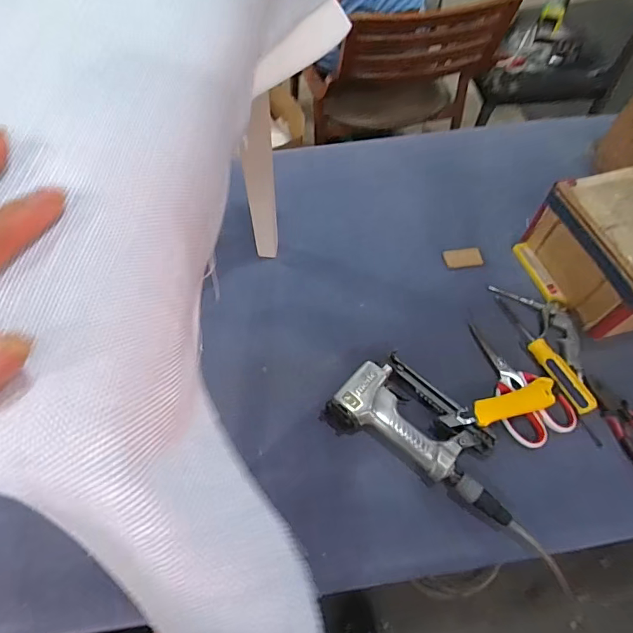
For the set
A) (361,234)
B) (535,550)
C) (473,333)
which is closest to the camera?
(535,550)

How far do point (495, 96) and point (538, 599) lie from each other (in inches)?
61.69

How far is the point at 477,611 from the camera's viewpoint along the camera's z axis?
1.203 meters

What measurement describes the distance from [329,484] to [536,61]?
1746 mm

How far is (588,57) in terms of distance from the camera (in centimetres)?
178.3

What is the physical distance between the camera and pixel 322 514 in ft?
1.921

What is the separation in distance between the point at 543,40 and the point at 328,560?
1.985 m

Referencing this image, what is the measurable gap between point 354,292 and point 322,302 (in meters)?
0.056

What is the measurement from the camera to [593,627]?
3.884ft

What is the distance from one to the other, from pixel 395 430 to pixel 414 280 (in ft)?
0.853

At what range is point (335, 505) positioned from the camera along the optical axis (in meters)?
0.597

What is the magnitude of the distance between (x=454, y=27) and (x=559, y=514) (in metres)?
1.385

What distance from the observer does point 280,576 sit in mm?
200

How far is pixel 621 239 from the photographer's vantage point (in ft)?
2.210

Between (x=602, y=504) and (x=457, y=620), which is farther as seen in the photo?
(x=457, y=620)

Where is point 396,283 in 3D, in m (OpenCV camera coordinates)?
(0.130, -0.056, 0.751)

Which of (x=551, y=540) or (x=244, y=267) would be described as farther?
(x=244, y=267)

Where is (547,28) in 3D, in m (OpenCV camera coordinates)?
(0.884, -1.112, 1.755)

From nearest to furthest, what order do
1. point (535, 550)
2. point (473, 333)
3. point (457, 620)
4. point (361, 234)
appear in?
point (535, 550), point (473, 333), point (361, 234), point (457, 620)

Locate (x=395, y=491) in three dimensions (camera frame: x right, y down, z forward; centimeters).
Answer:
(10.2, 23.1, 60.9)

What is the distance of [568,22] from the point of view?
7.165ft

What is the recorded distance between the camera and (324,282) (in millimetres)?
767
